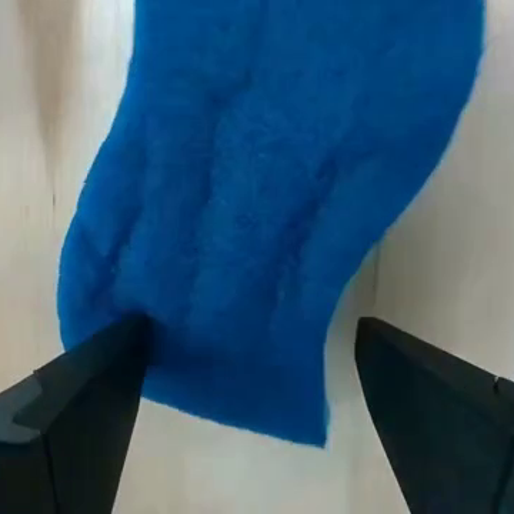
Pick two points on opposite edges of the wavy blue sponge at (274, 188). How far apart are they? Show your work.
Actual size ≈ 6.0 cm
Edge pixels: (107, 138), (391, 223)
Size in pixels = sqrt((391 - 107)^2 + (223 - 138)^2) = 296 px
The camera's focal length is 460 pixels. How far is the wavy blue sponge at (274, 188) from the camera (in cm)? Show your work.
Distance from the camera = focal length * actual size / size in pixels = 460 * 6.0 / 296 = 9.3 cm
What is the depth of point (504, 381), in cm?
7.5
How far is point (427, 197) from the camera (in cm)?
10.8
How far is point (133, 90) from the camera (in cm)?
9.0
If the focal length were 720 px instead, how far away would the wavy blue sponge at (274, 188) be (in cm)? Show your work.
Distance from the camera = focal length * actual size / size in pixels = 720 * 6.0 / 296 = 14.6 cm
